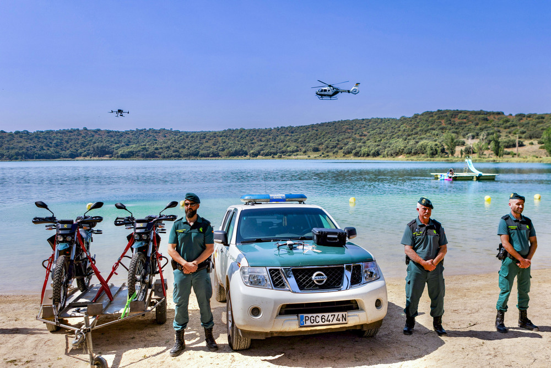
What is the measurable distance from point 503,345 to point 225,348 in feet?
11.3

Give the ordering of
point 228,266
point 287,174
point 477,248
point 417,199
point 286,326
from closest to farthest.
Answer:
point 286,326 → point 228,266 → point 477,248 → point 417,199 → point 287,174

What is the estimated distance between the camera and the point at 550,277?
8.71 m

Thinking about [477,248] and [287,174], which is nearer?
[477,248]

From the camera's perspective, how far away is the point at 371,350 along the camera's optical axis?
16.3ft

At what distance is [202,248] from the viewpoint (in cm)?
507

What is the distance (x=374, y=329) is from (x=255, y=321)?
1.63 metres

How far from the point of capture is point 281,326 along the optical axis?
4.46m

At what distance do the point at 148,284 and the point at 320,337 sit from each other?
2559 mm

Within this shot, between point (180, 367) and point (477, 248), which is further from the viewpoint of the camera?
point (477, 248)

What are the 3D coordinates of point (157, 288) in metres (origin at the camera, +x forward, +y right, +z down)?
(5.88, -1.69, 1.50)

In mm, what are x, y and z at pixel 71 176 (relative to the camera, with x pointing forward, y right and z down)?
(65750, -32585, -1235)

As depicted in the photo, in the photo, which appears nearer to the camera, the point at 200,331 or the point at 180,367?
the point at 180,367

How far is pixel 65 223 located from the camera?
17.6 ft

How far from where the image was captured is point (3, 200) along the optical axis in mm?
30859

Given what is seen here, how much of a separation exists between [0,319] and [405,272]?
7.96 metres

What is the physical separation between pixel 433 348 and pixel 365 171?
68.4 metres

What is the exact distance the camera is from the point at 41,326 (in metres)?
5.95

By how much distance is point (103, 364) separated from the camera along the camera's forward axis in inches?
171

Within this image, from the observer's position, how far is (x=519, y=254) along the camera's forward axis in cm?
545

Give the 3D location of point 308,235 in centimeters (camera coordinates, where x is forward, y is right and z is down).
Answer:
(597, 48, 74)

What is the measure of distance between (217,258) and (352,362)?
9.99 ft

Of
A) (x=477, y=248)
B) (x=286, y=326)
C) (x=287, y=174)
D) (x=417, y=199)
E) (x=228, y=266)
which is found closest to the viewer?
(x=286, y=326)
